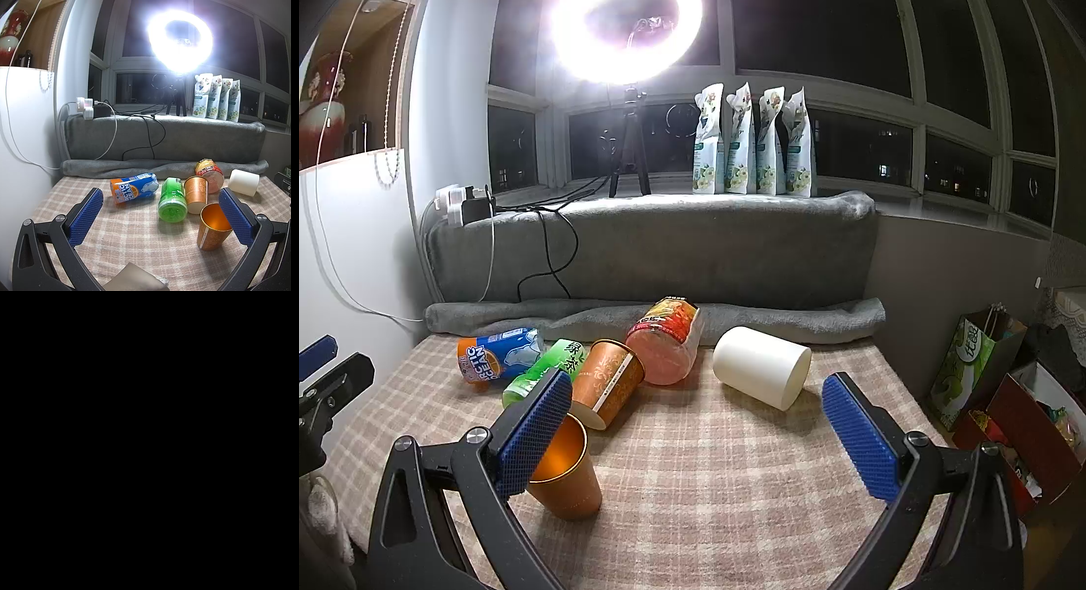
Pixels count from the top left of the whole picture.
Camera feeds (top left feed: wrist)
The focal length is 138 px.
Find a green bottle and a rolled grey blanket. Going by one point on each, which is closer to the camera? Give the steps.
Green bottle: pixel (172, 202), depth ≈ 26.8 cm
Rolled grey blanket: pixel (163, 166), depth ≈ 45.5 cm
Comparison: 26.8 < 45.5
Closer: green bottle
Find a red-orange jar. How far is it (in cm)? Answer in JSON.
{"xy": [209, 175], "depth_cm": 36.9}
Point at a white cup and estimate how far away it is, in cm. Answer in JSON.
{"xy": [243, 182], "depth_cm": 35.4}
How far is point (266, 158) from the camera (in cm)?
53.2
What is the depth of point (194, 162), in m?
0.480
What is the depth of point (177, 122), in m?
0.453
